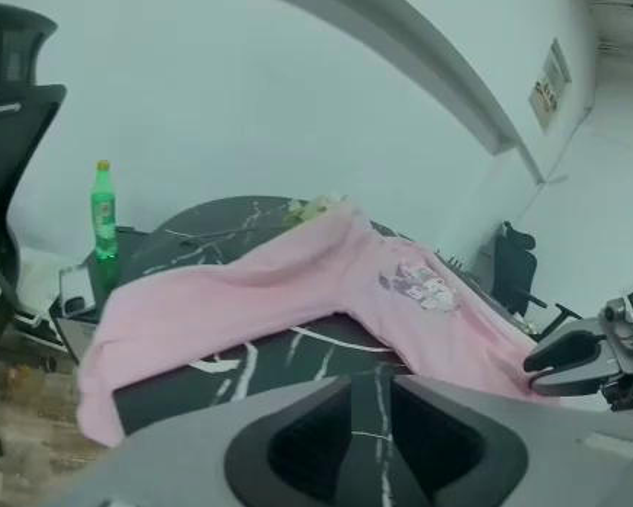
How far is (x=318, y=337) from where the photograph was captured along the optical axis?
221mm

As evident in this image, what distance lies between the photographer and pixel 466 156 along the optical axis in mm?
1037

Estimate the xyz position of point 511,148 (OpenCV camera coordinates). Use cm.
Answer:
(118.1, -70.3, 97.4)

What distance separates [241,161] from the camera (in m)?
0.778

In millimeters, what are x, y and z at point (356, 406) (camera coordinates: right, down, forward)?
(29, 130, 161)

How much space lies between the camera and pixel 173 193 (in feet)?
2.481

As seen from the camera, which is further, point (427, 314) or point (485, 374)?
point (427, 314)

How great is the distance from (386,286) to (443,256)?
53.15 inches

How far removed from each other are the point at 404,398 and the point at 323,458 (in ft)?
0.146

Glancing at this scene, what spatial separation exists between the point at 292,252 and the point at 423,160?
1.026 meters

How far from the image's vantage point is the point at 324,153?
0.848 meters

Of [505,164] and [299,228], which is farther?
[505,164]

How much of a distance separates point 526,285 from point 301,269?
183.6 centimetres

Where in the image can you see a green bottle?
[102, 209]

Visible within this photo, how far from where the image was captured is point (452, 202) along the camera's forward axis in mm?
1204

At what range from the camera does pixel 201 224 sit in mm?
347

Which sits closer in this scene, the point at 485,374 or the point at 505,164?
the point at 485,374

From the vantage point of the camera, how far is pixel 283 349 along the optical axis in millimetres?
197
